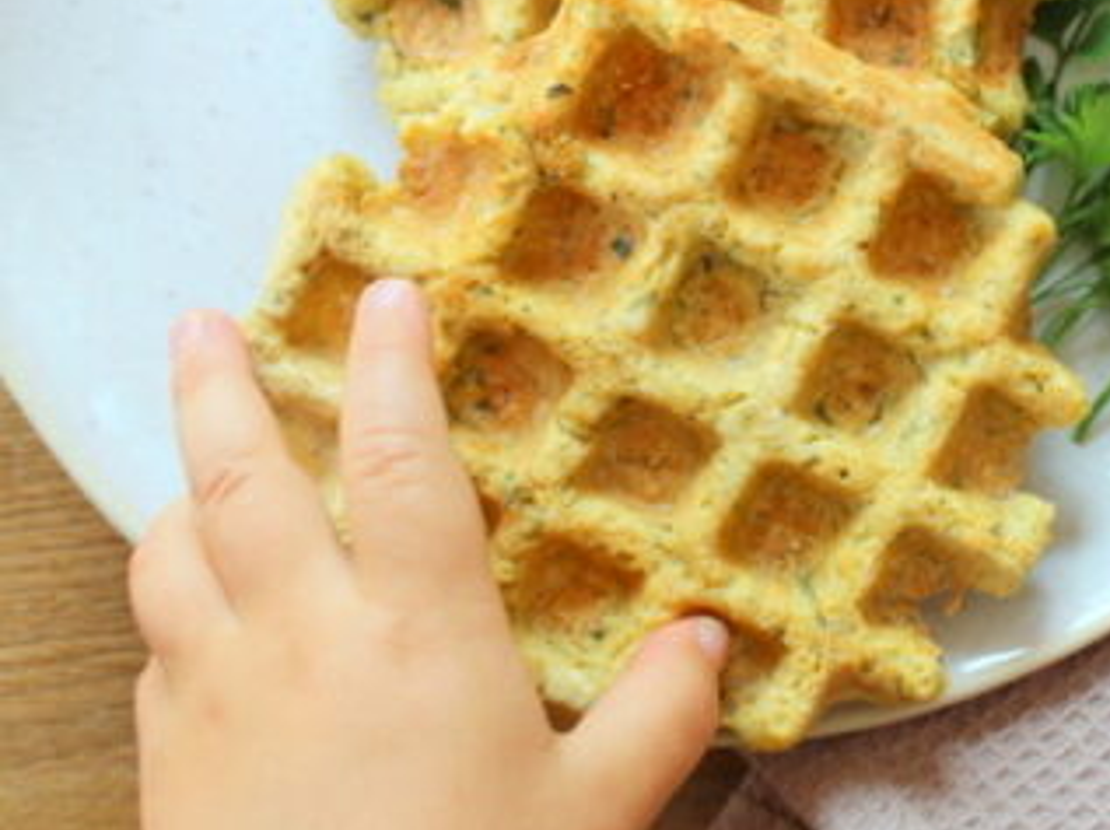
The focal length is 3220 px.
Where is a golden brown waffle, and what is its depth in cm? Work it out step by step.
Position in the image: (709, 344)
Endpoints: (407, 134), (1024, 569)
Apparent size = sqrt((1024 - 407)^2 + (569 - 134)^2) = 755 px
Actual size ≈ 12.0 cm
Depth = focal length * actual size / apparent size = 3220 * 12.0 / 755 = 51.2 cm
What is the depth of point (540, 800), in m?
0.495
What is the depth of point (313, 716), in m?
0.488
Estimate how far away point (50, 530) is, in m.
0.565
